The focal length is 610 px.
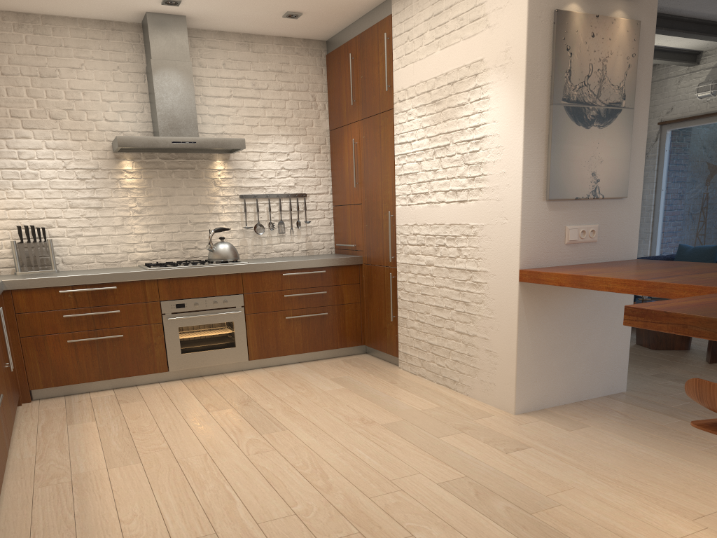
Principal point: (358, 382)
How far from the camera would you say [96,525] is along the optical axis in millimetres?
2661

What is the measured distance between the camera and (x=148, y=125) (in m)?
5.07

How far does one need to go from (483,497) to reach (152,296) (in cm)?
321

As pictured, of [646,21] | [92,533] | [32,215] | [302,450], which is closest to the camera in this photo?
[92,533]

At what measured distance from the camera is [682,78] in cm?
767

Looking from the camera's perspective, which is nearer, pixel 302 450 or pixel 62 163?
pixel 302 450

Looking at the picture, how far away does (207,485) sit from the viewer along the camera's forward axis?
3022mm

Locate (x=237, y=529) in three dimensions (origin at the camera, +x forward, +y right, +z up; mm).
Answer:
(2579, -510, -621)

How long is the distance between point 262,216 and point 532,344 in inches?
117

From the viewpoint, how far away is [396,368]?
519 cm

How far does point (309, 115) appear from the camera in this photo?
5.63 metres

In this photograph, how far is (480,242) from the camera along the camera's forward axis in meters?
3.95

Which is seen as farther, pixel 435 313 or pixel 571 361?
pixel 435 313

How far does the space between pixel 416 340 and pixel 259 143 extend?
2348 millimetres

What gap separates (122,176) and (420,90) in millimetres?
2538

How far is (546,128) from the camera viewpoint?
3.52 metres

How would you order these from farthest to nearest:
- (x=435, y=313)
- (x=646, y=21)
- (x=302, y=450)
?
(x=435, y=313)
(x=646, y=21)
(x=302, y=450)

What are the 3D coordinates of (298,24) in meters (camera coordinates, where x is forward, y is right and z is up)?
(5.07, -0.50, 2.97)

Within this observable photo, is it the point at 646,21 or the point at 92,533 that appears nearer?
the point at 92,533

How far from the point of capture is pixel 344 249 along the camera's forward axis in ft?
19.1

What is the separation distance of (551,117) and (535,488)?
6.99 feet

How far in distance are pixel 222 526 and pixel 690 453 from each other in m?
2.40

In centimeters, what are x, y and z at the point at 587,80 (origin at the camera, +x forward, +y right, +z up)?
(354, 133, 175)
